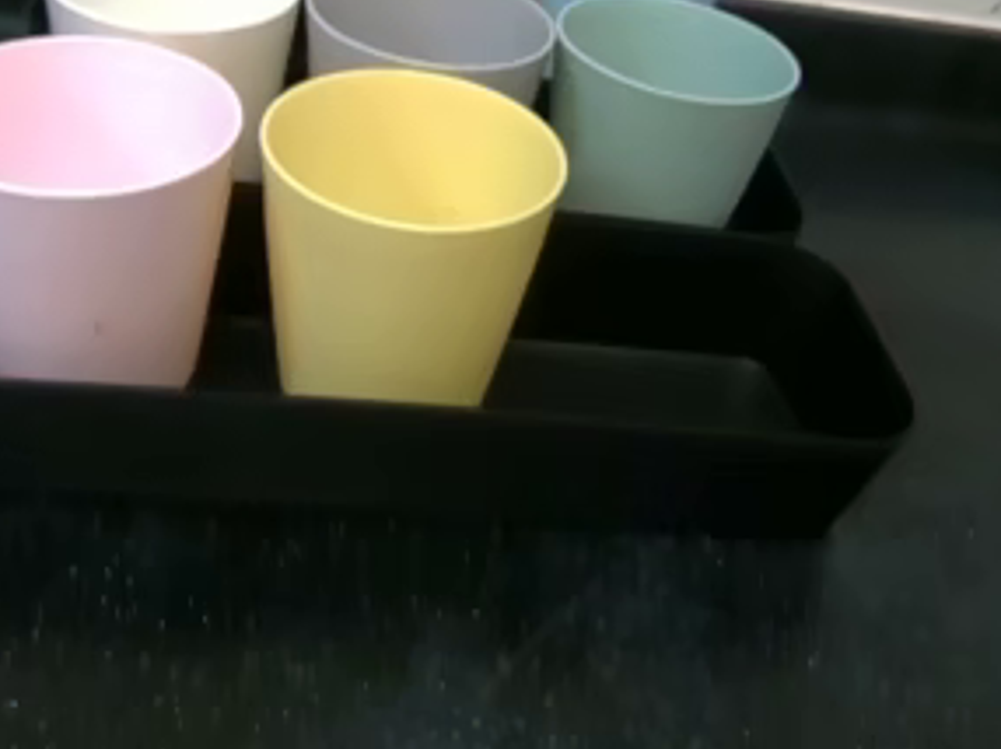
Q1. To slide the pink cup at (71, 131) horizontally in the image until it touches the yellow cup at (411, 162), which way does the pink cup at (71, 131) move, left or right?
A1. right

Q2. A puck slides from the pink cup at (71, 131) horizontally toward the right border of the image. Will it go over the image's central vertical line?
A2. yes

